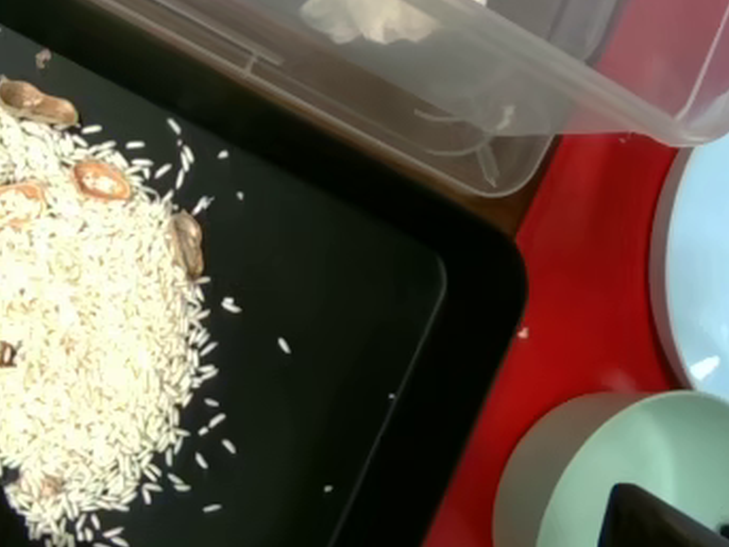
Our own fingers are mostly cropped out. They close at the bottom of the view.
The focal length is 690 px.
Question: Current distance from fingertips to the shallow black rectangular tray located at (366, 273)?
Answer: Distance from the claw tips to the shallow black rectangular tray is estimated at 17.1 cm.

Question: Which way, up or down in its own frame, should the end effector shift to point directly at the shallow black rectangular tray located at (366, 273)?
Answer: In gripper coordinates, the vertical direction toward the shallow black rectangular tray located at (366, 273) is down.

